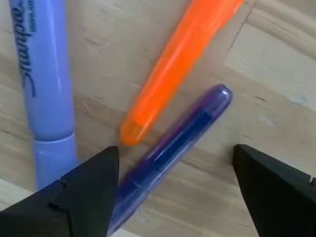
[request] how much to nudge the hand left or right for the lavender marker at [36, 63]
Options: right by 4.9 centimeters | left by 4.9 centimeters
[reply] left by 4.9 centimeters
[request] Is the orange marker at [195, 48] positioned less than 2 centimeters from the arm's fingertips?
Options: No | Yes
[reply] No
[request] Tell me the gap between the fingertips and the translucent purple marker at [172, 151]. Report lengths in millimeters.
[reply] 9 millimeters
